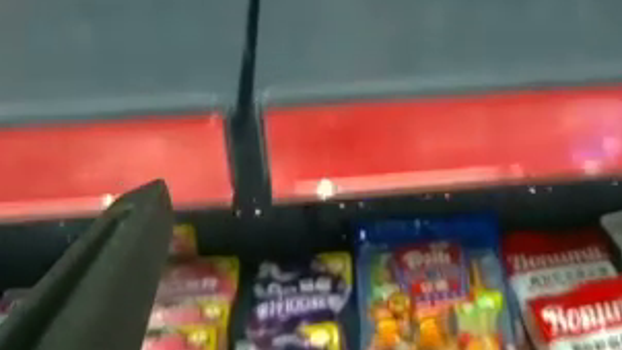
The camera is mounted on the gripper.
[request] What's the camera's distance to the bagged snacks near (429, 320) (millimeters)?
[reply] 658 millimeters.
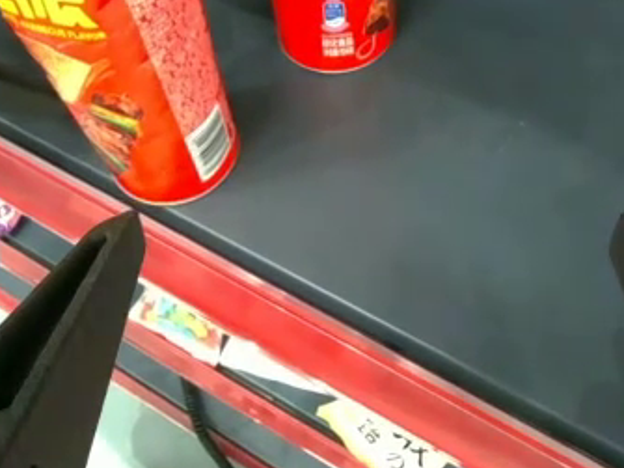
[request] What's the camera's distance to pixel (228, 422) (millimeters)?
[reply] 1060 millimeters.
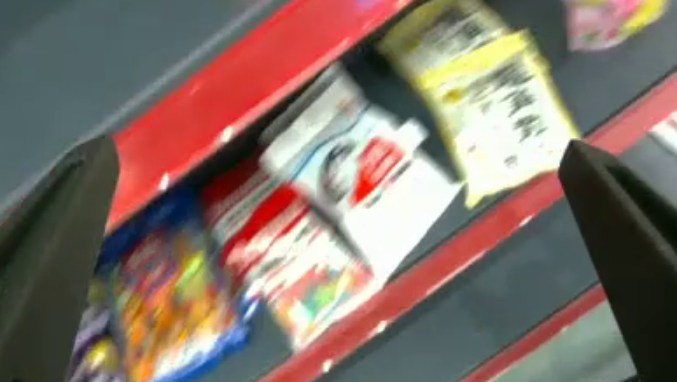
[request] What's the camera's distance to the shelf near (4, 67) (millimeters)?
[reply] 387 millimeters.
